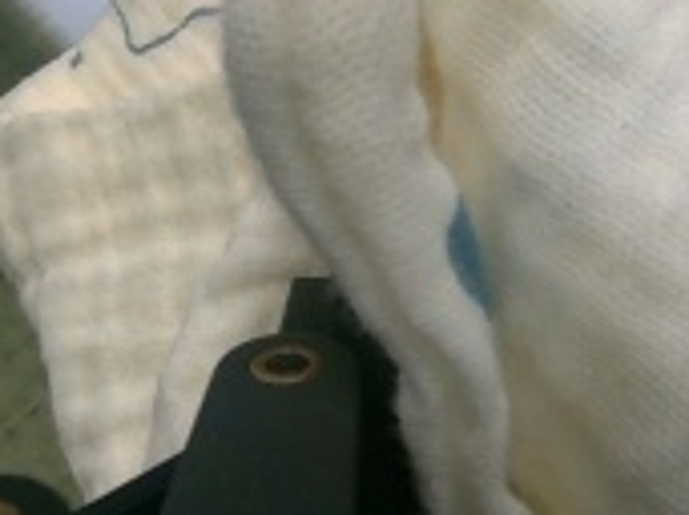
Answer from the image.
estimated 3D distance, the surface at x=674, y=504 to the cloth located at x=582, y=179: 2.8 centimeters
the cloth located at x=582, y=179 range from camera: 6.6 centimeters
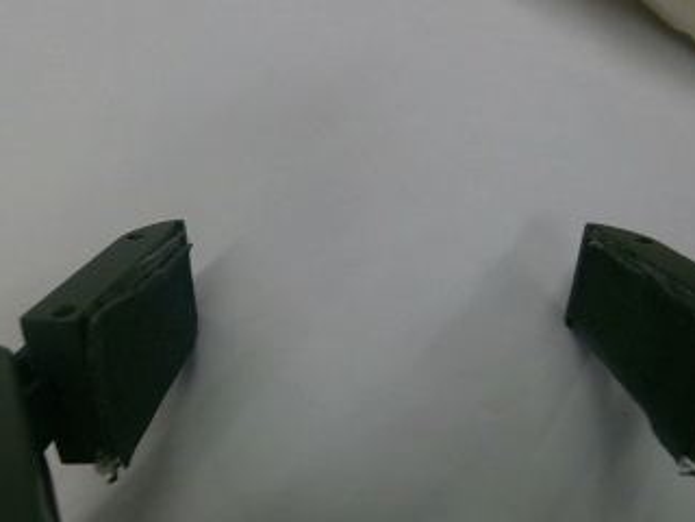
estimated 3D distance, the surface at x=446, y=103 to the surface at x=111, y=305: 10.4 centimeters
the surface at x=200, y=357 range from camera: 9.9 centimeters
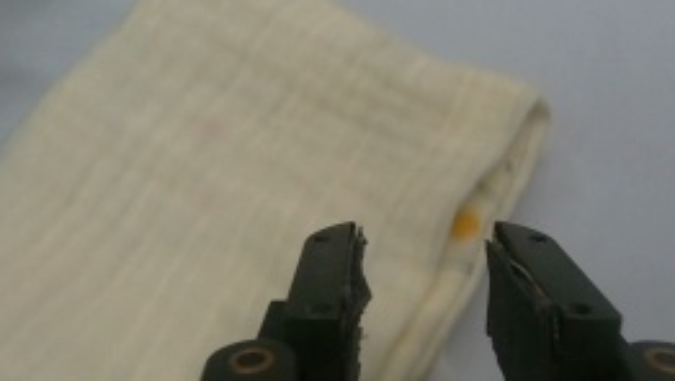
estimated 3D distance, the cloth located at x=220, y=186 to the surface at x=264, y=364: 12.3 centimeters
the cloth located at x=220, y=186 range from camera: 18.6 centimeters
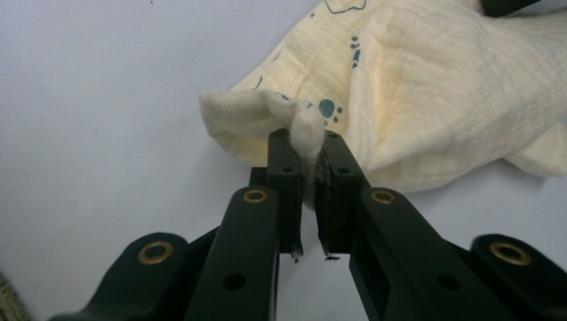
estimated 3D distance, the surface at x=540, y=232 to the surface at x=551, y=234: 0.6 centimeters
the surface at x=193, y=103 range from camera: 17.5 centimeters
